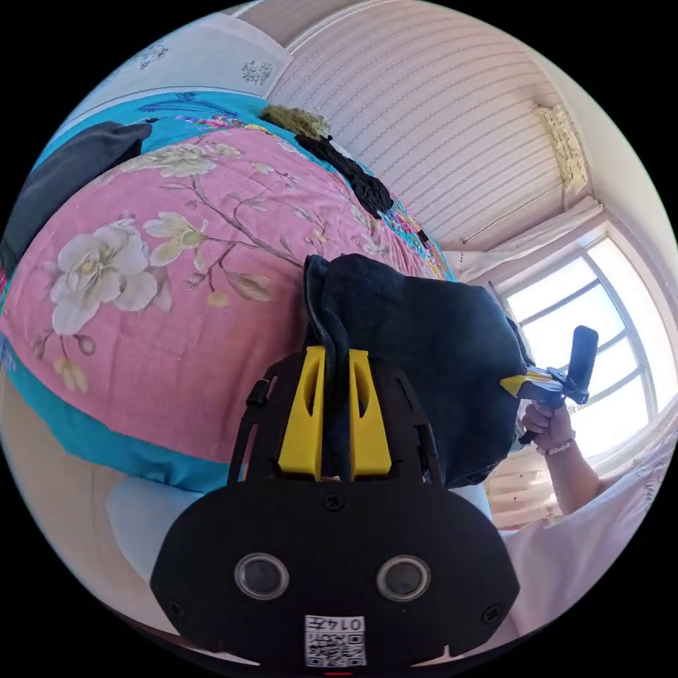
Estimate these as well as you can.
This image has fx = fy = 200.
If you measured from the camera, how much farther would the point at (248, 354) be than the point at (303, 506)?
(A) 13.9 cm (B) 26.0 cm
=> A
Tell me the depth offset from the point at (194, 313) to the point at (258, 256).
(A) 3.6 cm (B) 1.0 cm (C) 1.9 cm (D) 6.9 cm
=> D
Please tell me the depth of the point at (195, 391) as seen from the camera.
(A) 8.4 cm (B) 23.7 cm (C) 14.1 cm (D) 5.0 cm
=> C
Guess how far the point at (453, 270) is from the lens.
(A) 202.6 cm (B) 376.9 cm (C) 701.3 cm (D) 1304.7 cm
=> A
Please estimate how far the point at (303, 506) lies from the point at (453, 270).
(A) 117.3 cm (B) 1211.4 cm (C) 556.3 cm (D) 255.5 cm
=> D
The point at (362, 376) — depth?
(A) 14.0 cm (B) 20.1 cm (C) 6.8 cm (D) 9.8 cm
=> D
Roughly how far is the point at (194, 313) from the point at (248, 354) in the actual scene?
(A) 6.7 cm (B) 10.3 cm
=> A
